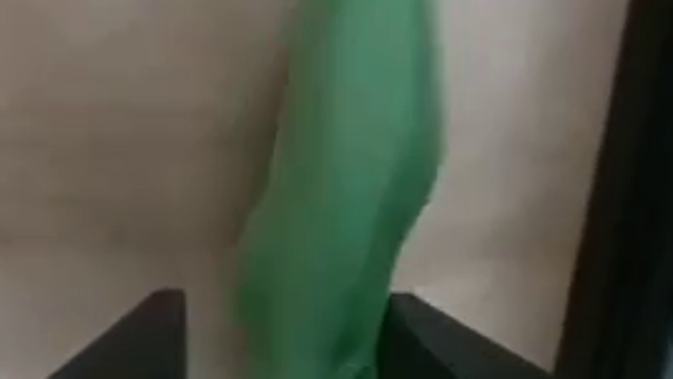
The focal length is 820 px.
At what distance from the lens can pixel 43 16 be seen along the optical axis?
0.092m

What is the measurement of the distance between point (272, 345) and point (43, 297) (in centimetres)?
3.1

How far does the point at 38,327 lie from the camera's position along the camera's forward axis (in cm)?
10.4

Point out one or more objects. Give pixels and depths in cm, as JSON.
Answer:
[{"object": "leaf", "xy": [322, 350], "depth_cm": 9.9}]

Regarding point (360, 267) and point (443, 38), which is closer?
point (360, 267)

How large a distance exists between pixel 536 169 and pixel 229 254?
0.053m

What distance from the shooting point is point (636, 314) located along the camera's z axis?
0.148 metres

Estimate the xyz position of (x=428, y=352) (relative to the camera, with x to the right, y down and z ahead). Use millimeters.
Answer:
(9, 17, 89)

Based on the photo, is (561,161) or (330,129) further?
(561,161)

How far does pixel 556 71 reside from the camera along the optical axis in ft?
0.432

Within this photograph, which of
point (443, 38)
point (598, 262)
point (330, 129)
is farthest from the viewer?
point (598, 262)

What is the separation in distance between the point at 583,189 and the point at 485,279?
23 millimetres

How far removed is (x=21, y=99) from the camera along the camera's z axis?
9.4 centimetres

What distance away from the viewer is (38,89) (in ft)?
0.310

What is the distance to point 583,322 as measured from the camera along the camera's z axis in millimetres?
149

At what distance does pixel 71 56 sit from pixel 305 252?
37mm

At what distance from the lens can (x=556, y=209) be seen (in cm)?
14.2

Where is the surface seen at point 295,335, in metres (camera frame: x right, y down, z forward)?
(-0.005, 0.018, 0.098)
